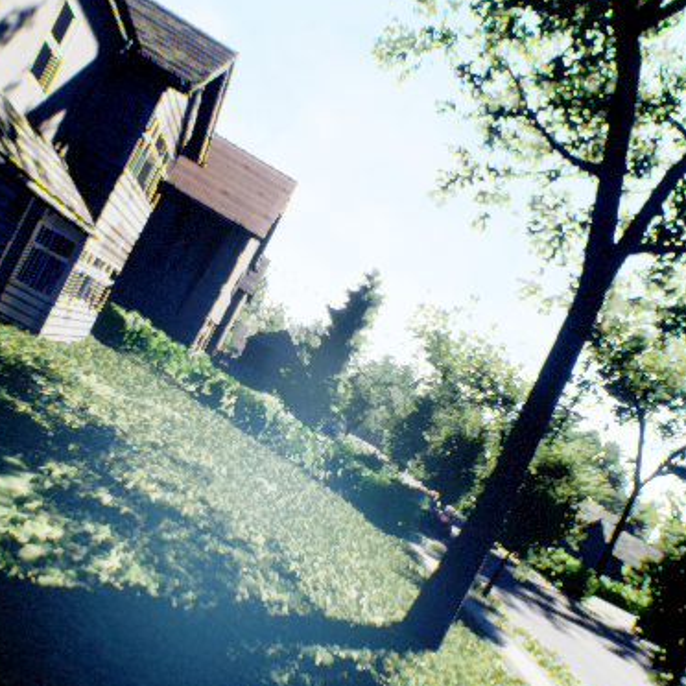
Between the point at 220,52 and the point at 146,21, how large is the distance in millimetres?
1887

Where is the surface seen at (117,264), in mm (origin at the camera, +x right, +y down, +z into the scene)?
(-6582, -2176, 17060)

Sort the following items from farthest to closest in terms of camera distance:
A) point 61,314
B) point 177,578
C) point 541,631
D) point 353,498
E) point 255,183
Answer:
point 255,183 → point 353,498 → point 541,631 → point 61,314 → point 177,578

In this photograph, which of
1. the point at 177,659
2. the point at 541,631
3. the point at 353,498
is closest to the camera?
the point at 177,659

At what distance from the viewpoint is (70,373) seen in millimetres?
12332

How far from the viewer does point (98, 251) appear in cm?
1483

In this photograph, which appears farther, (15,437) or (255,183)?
(255,183)

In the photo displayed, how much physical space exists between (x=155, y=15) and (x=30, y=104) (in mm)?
6002

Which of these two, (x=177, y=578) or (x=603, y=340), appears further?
(x=603, y=340)

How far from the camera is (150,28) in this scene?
48.5ft

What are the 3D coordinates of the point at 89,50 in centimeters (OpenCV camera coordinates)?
(-509, -571, 1225)

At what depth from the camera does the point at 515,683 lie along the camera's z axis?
12256mm

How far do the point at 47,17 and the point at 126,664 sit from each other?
10.5 meters

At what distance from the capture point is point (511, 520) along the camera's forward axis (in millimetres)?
20119

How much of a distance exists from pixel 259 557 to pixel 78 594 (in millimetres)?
4194

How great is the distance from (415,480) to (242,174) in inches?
1797

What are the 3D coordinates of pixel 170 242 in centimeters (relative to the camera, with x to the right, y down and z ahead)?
(-778, -432, 2662)

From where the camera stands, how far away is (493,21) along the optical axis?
16031 millimetres

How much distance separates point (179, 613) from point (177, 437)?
8049 mm

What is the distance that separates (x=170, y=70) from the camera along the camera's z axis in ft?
44.8

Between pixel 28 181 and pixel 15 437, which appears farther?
pixel 28 181

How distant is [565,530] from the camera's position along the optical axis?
1903 centimetres

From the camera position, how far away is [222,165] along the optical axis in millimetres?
30029
